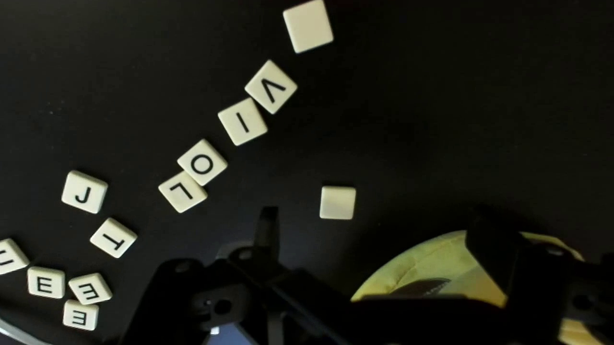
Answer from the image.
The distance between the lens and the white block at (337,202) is 19.8 centimeters.
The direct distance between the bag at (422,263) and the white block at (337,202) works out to 6.2 centimeters.
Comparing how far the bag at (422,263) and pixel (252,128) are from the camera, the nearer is pixel (252,128).
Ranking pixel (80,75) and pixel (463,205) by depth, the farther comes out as pixel (463,205).
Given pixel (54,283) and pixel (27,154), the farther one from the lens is pixel (54,283).
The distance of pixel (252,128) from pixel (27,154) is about 11.5 centimeters.
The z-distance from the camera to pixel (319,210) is 20.1 centimeters.
